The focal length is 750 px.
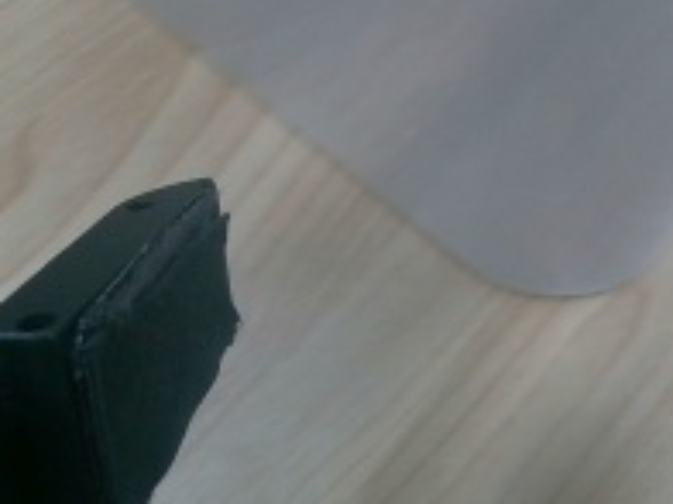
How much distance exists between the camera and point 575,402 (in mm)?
136

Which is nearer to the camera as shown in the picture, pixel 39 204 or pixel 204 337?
pixel 204 337

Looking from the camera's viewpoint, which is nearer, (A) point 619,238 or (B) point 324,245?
(A) point 619,238

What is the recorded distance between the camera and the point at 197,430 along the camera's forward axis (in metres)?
0.145

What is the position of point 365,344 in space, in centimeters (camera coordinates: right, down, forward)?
(0.6, 1.8, 14.8)

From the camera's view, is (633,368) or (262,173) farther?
(262,173)

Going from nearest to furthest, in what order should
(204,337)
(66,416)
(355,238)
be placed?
(66,416) → (204,337) → (355,238)

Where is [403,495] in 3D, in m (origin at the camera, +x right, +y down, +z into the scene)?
(0.012, 0.044, 0.134)

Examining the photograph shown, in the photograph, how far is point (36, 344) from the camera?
0.073m

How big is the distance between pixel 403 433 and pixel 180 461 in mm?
41

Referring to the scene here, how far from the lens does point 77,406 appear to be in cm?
7.5

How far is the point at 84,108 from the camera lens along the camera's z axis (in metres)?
0.185

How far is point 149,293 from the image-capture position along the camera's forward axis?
0.274 ft

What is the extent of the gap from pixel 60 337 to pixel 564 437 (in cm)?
9.4

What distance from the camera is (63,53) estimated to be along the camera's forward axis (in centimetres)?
19.4

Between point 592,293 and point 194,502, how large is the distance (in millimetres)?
85

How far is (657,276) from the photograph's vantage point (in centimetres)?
14.6

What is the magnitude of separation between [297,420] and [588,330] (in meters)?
0.059

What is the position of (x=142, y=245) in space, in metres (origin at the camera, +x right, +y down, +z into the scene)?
(-0.021, -0.001, 0.088)

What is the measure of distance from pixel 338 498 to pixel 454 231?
5.5 centimetres

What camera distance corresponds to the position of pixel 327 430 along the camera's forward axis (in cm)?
14.1

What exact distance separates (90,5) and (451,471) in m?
0.148

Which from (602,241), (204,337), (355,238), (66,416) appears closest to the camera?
(66,416)
